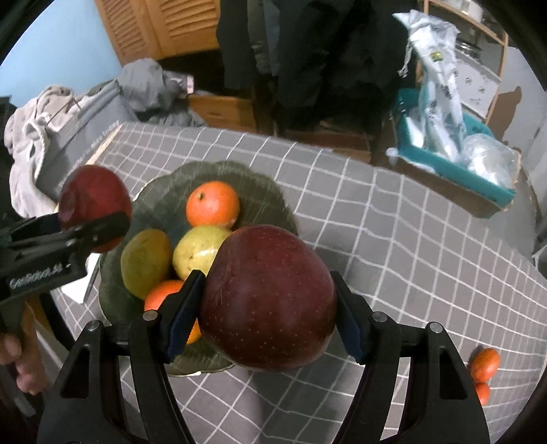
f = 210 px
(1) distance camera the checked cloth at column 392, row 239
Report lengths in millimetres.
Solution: 198mm.
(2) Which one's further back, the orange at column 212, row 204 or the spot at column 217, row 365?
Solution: The orange at column 212, row 204.
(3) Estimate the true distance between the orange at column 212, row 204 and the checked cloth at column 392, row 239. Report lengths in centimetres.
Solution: 19.9cm.
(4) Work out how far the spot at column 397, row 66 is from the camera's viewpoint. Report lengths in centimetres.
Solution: 30.0cm.
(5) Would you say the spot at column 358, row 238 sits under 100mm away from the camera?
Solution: No.
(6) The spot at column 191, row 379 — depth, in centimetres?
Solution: 16.5cm.
